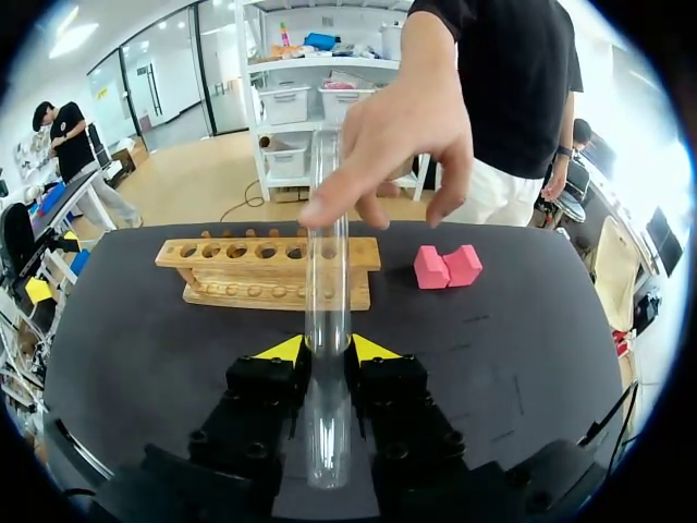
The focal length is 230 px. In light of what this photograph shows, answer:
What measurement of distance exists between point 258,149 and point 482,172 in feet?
4.290

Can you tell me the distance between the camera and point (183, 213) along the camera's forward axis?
1.660 meters

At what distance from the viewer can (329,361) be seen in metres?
0.096

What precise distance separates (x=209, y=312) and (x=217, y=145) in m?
3.098

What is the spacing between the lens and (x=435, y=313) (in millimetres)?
258

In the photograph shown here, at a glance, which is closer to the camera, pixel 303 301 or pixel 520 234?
pixel 303 301

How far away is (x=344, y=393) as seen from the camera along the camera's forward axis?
0.300 ft

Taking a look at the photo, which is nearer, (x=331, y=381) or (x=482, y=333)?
(x=331, y=381)

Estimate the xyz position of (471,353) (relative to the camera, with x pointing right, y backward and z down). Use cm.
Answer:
(16.2, -21.9, 11.9)

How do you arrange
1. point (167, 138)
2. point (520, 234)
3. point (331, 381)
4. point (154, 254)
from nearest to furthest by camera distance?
point (331, 381) < point (154, 254) < point (520, 234) < point (167, 138)

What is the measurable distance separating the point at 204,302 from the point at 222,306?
1.05 inches

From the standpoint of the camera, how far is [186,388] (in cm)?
18.6

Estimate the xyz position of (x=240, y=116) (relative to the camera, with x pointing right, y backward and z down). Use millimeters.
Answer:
(-1388, -2748, -2029)

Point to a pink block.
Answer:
(451,265)

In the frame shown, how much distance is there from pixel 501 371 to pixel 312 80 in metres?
1.881

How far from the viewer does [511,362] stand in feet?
0.666

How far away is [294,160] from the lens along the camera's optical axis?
1.431 meters

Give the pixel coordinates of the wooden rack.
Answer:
(268, 272)

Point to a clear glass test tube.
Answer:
[327, 293]

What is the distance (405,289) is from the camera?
282 millimetres
